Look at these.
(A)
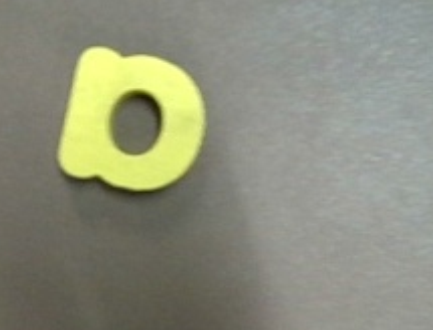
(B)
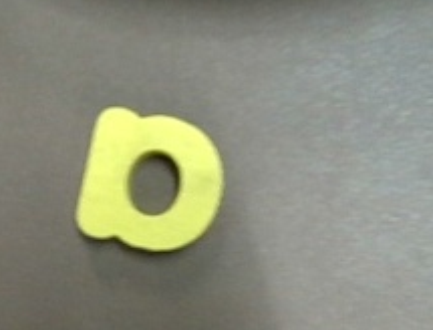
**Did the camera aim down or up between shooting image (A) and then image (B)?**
up

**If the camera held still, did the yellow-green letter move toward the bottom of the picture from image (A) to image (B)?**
yes

